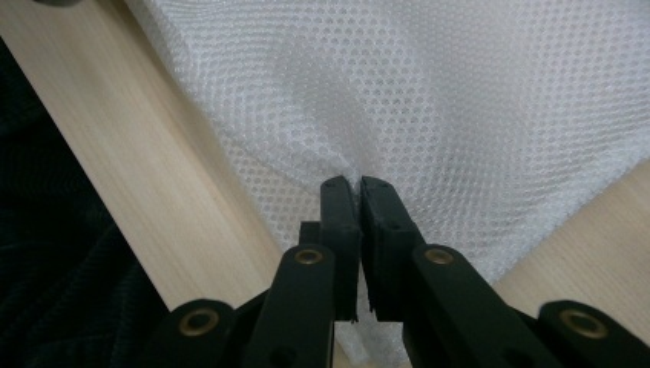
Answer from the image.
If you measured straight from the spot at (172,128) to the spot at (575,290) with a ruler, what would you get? 19.0 centimeters
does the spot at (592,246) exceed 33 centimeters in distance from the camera nope
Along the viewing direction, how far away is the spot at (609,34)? 14.4 centimeters
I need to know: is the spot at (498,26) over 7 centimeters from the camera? yep
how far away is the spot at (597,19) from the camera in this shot 14.5 centimeters
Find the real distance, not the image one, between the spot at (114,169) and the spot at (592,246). 21.4 centimeters
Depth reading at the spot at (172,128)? 15.9 centimeters
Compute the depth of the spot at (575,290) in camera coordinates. 13.5 centimeters
